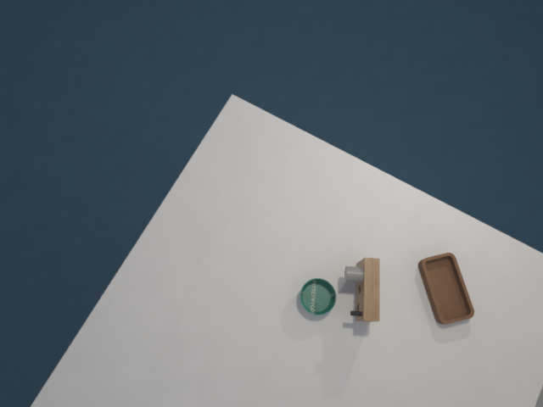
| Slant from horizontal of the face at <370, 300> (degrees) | 0 deg |
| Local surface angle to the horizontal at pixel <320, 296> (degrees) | 0 deg |
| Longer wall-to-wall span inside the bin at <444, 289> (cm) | 12.7 cm |
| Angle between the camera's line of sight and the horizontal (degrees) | 75 deg |
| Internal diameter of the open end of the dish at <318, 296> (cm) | 7.2 cm |
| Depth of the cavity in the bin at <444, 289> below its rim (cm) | 1.9 cm |
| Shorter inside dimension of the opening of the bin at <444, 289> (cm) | 6.2 cm |
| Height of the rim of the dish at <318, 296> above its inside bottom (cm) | 3.1 cm |
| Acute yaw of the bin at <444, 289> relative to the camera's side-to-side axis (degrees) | 76 deg |
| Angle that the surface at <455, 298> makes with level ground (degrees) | 0 deg |
